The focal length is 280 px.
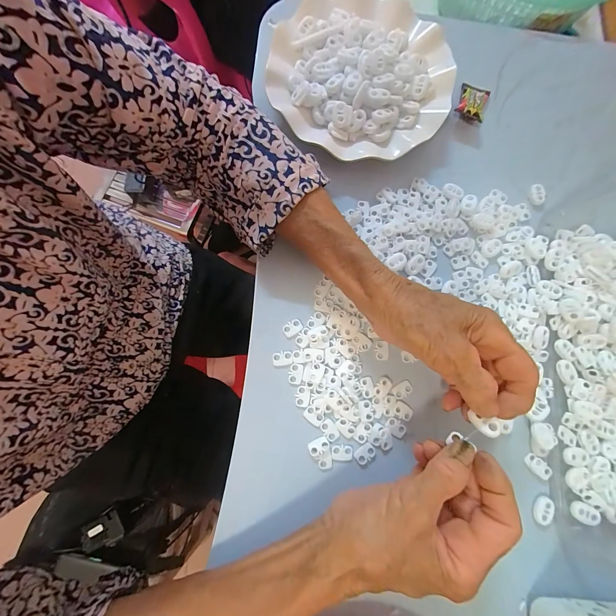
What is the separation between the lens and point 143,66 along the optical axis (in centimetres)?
18.4

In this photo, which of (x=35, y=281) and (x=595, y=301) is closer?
(x=35, y=281)

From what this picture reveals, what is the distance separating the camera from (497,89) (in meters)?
0.312

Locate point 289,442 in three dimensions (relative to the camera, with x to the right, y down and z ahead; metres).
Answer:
(-0.016, 0.119, 0.249)

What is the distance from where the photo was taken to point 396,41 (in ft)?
0.948

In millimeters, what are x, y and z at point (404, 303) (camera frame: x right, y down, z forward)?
(67, -3, 195)

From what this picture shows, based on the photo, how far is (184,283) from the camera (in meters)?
0.404

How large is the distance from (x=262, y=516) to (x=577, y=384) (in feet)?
0.981

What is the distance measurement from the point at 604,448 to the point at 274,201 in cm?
35.4

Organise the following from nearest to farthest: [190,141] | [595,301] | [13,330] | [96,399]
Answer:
[13,330] < [190,141] < [595,301] < [96,399]

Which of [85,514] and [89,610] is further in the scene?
[85,514]

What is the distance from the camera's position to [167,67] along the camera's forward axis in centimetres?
20.5

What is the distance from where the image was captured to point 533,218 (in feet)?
0.956

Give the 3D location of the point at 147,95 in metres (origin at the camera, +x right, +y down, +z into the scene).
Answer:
(-0.108, -0.144, 0.190)

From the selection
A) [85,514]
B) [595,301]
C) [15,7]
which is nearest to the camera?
[15,7]

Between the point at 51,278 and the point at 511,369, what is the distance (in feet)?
1.110

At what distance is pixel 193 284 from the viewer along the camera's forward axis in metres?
0.421

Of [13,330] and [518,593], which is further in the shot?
[518,593]

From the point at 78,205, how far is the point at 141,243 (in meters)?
0.157

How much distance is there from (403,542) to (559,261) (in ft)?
0.920

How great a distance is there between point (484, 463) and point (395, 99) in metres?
0.323

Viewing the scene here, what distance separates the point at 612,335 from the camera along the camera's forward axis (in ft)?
0.821

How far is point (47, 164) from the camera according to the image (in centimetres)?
18.0
